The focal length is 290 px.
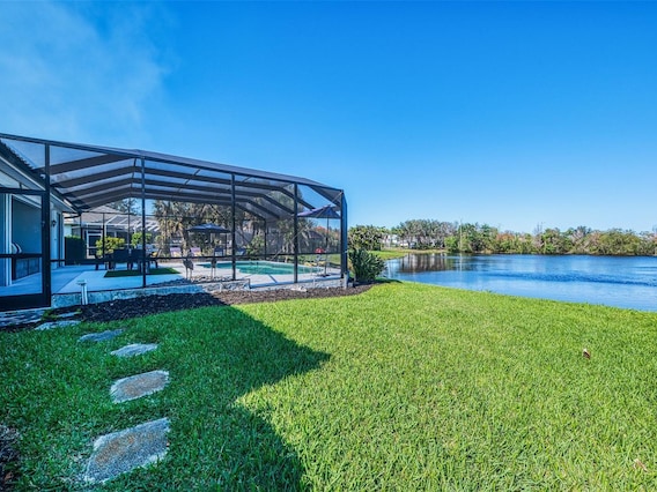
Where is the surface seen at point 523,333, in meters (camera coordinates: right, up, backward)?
(2.87, -1.29, -4.31)

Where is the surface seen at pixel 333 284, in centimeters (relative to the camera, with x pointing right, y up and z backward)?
(16, -117, -887)

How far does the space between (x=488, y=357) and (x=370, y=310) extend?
8.38ft

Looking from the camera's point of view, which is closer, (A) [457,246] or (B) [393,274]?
(B) [393,274]

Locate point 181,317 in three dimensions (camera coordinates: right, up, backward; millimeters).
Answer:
(-2399, -1162, -4820)

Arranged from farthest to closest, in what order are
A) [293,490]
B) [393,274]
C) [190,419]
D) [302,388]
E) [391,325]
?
[393,274]
[391,325]
[302,388]
[190,419]
[293,490]

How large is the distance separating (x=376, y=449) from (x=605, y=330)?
5.02 m

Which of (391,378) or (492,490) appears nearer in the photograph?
(492,490)

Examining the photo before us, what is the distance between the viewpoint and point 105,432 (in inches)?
76.2

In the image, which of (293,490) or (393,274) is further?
(393,274)

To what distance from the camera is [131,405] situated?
2.22 m

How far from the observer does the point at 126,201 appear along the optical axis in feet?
35.0

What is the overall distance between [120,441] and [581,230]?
5967cm

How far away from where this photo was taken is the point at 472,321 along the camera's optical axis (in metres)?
4.92

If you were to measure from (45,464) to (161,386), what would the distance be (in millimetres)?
944

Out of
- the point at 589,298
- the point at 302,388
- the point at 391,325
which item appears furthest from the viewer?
the point at 589,298

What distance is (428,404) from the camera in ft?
7.33

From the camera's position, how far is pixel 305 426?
1950mm

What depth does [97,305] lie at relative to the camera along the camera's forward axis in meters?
5.65

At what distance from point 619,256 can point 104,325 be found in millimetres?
51201

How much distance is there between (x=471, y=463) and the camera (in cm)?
164

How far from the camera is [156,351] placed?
11.0ft

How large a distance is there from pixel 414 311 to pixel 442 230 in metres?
66.0
